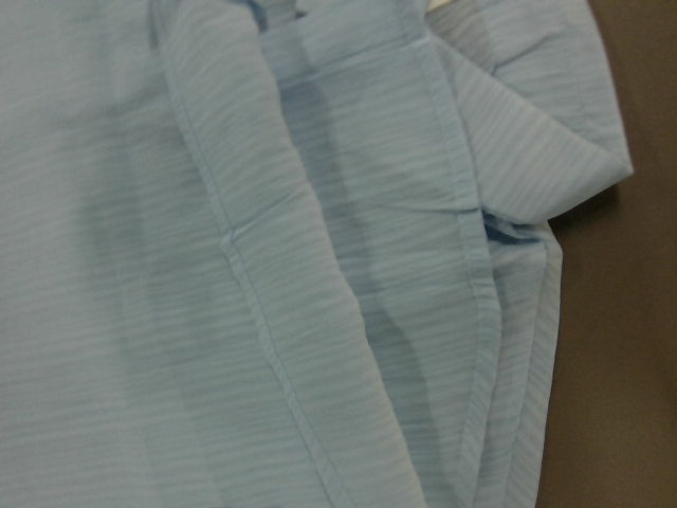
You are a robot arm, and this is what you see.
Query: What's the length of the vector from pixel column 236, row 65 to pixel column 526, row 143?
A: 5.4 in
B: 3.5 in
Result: A
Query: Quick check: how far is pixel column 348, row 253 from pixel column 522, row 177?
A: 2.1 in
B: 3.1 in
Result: B
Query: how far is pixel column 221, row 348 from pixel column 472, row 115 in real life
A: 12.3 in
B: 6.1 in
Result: B
